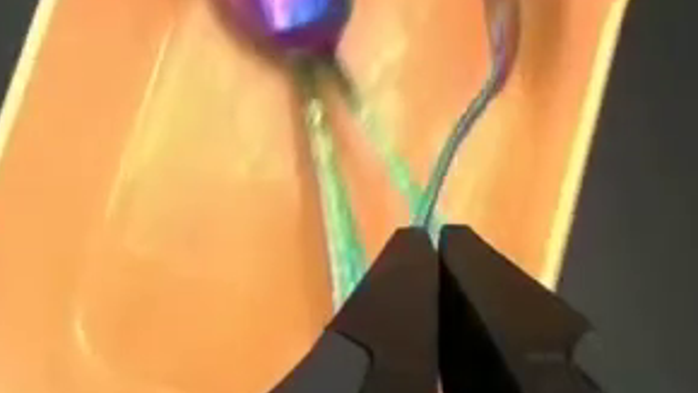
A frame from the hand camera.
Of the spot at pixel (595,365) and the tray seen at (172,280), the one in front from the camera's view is the spot at pixel (595,365).
